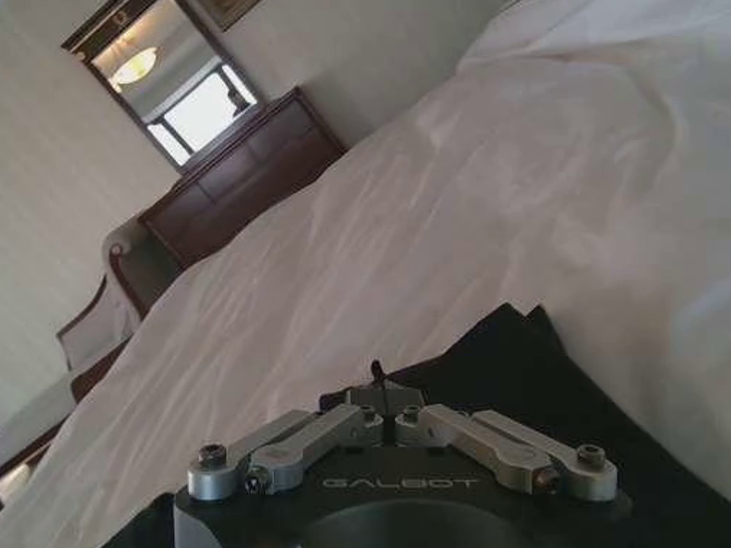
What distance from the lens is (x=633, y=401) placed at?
278mm

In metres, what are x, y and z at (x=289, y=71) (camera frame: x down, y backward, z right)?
(-1.193, -3.298, -0.450)

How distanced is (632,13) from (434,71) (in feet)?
9.16

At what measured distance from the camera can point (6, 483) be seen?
365.6 centimetres

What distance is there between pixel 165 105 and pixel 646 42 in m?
3.10

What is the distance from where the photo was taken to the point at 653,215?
360mm

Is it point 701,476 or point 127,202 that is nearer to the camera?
point 701,476

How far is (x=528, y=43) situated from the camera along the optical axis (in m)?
1.04

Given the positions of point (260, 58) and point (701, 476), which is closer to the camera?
point (701, 476)

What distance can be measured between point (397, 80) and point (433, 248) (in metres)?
3.00

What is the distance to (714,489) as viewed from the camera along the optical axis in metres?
0.22

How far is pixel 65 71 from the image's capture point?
3.21 metres

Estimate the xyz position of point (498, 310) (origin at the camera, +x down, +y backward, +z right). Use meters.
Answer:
(0.025, -0.384, 0.089)

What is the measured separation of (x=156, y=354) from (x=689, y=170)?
3.169 feet

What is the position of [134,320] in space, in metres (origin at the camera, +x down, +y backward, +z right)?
(0.252, -2.999, -1.237)

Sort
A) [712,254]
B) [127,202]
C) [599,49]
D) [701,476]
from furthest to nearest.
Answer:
[127,202], [599,49], [712,254], [701,476]

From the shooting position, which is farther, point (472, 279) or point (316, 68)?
point (316, 68)

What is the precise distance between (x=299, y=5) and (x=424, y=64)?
31.38 inches

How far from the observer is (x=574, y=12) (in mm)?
835

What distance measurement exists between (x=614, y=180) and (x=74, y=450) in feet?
2.66

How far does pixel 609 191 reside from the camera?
42.6 cm

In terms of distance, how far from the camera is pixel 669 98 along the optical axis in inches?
19.26

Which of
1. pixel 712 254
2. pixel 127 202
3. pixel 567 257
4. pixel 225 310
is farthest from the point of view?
pixel 127 202
